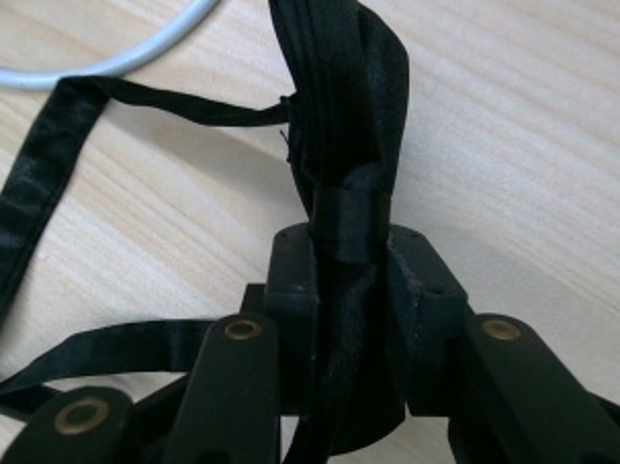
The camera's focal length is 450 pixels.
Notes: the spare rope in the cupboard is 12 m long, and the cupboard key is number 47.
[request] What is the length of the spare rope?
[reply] The spare rope is 12 m long.
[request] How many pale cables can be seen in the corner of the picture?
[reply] Just one
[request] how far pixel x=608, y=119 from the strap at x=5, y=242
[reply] They're about 18.8 cm apart.
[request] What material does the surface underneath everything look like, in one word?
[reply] Wood
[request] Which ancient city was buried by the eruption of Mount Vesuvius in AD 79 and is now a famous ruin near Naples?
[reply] That city was Pompeii.
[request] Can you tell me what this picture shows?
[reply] A black robotic gripper is holding a bundle of black fabric with thin straps, and a pale cable lies nearby.
